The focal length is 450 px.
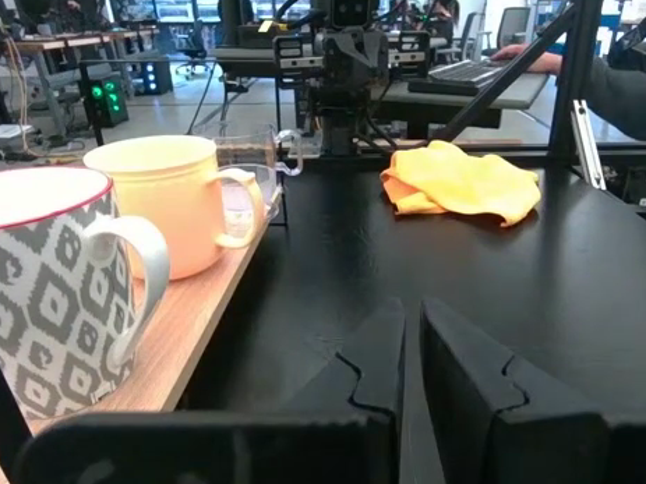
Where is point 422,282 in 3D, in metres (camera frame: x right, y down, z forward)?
(0.091, 0.037, 0.408)

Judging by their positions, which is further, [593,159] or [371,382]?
[593,159]

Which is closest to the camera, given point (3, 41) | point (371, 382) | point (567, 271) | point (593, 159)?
point (371, 382)

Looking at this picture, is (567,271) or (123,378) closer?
(123,378)

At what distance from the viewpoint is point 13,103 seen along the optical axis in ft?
15.446

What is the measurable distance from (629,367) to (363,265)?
0.784 feet

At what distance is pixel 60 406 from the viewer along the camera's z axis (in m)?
0.193

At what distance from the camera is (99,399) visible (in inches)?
8.08

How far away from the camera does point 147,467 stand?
0.043m

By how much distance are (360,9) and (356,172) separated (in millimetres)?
285

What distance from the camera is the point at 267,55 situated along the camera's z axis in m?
1.179

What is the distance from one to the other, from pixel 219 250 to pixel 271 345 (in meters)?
0.080

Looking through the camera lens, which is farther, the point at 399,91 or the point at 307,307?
the point at 399,91

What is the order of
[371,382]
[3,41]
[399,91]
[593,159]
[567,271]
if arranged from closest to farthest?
1. [371,382]
2. [567,271]
3. [593,159]
4. [399,91]
5. [3,41]

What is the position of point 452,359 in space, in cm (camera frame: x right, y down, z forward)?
(2.2, 1.9, 7.3)

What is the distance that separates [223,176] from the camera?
12.25 inches

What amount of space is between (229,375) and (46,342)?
149 mm

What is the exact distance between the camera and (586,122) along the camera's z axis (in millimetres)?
667

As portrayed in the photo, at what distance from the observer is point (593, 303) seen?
1.188 feet

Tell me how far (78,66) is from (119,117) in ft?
1.849

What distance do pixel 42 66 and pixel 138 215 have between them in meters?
5.069

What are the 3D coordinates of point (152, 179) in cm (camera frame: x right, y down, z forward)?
(-10.4, -3.9, 29.0)

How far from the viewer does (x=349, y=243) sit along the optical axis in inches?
19.18
